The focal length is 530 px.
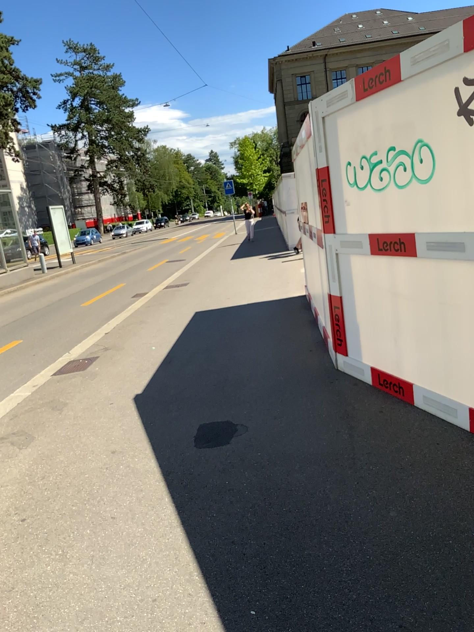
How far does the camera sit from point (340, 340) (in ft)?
14.5

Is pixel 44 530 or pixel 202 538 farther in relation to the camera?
pixel 44 530

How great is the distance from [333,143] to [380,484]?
242 cm

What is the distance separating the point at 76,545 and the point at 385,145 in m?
2.81

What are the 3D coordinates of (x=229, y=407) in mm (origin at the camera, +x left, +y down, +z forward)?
(62, 693, 3939)

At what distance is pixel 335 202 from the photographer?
4.01 m

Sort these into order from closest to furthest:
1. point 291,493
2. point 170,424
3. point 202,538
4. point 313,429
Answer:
1. point 202,538
2. point 291,493
3. point 313,429
4. point 170,424

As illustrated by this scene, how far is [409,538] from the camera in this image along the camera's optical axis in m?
2.19

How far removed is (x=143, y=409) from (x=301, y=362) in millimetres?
1485

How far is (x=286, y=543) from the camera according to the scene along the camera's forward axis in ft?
7.48

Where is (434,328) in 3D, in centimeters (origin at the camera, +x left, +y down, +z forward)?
(-117, 8, 317)

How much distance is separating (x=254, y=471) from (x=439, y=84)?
2260 millimetres

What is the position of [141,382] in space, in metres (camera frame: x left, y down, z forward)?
(0.92, 0.64, 4.99)

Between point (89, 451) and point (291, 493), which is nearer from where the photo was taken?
point (291, 493)

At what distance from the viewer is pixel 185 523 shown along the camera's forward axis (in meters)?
2.54

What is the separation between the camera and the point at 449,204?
2805mm

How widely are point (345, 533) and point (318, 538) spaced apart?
0.12 metres

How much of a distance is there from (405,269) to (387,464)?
1238mm

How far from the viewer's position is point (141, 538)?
2479 millimetres

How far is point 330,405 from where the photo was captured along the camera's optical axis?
372cm

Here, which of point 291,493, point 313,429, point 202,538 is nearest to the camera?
point 202,538

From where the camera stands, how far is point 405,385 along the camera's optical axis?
11.7ft
